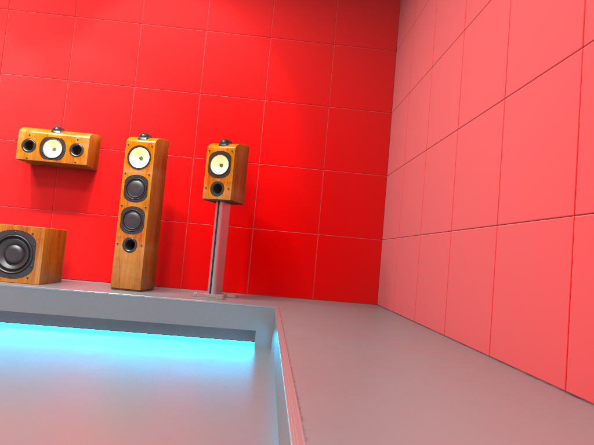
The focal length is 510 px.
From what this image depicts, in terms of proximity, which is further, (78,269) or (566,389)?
(78,269)

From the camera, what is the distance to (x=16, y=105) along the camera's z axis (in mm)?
3878

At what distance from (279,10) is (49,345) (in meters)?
2.91

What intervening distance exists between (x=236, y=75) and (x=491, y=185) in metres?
2.49

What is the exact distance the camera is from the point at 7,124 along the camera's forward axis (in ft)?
12.7

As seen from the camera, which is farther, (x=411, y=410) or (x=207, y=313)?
(x=207, y=313)

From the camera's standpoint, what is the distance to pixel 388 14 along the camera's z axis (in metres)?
4.09

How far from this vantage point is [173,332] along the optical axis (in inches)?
128

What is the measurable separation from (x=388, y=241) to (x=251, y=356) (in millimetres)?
1441

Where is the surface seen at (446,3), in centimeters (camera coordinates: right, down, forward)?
(84, -123, 288)

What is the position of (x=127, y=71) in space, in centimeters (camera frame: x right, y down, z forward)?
(-130, -116, 394)

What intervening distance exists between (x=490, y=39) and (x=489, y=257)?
95 cm

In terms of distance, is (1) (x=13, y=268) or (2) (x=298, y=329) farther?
(1) (x=13, y=268)

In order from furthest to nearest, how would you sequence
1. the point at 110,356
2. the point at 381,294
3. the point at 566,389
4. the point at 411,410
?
1. the point at 381,294
2. the point at 110,356
3. the point at 566,389
4. the point at 411,410

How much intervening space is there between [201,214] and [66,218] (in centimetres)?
100

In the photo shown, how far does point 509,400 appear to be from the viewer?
129cm

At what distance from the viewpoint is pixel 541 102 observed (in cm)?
173

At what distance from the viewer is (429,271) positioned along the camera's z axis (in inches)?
108

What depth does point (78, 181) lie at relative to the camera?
152 inches

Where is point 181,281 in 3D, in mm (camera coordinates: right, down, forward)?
(-865, 447, 3865)

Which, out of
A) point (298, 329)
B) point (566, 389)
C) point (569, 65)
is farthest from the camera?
point (298, 329)

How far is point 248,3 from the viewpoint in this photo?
4.03m

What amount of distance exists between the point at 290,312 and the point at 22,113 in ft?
8.62
